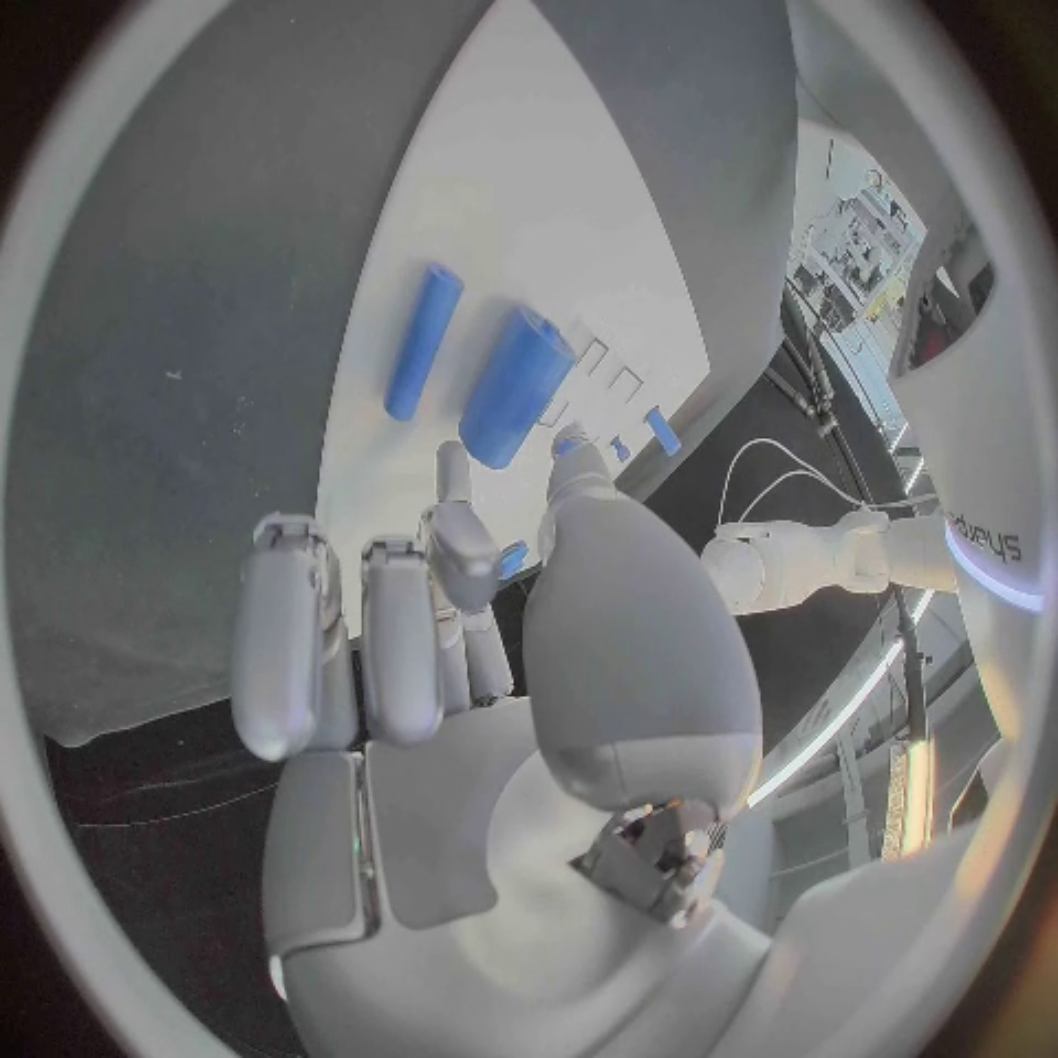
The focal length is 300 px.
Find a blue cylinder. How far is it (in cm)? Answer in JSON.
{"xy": [530, 362], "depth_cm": 11.3}
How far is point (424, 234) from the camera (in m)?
0.077
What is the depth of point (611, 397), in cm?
19.2
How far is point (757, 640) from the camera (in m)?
0.798
